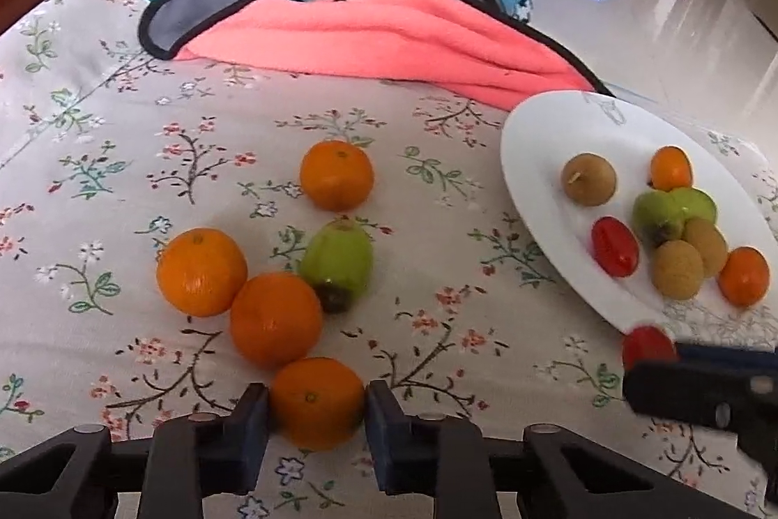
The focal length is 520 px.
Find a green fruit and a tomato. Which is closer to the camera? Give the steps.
Green fruit: at (338, 261), depth ~ 18.7 cm
Tomato: at (613, 242), depth ~ 21.1 cm
Comparison: 18.7 < 21.1
Closer to the camera: green fruit
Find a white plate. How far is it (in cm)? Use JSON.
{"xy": [547, 128], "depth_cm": 27.4}
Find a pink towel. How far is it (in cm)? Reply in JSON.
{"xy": [399, 28], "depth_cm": 29.7}
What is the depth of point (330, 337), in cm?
19.2
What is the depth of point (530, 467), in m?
0.087
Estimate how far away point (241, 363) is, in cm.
18.2
